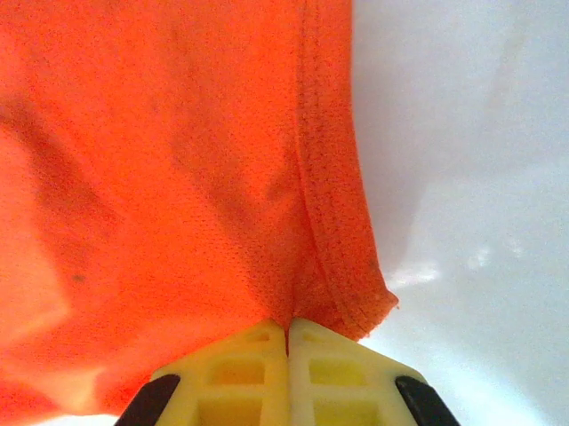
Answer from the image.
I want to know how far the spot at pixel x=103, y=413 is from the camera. 15.5 cm
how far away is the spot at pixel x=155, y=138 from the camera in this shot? 11.7 cm
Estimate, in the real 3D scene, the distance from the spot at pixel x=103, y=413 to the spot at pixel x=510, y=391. 17.1 cm
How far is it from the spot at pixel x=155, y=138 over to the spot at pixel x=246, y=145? 3.2 cm
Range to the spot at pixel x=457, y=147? 11.4 cm
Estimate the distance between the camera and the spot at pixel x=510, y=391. 13.4 cm
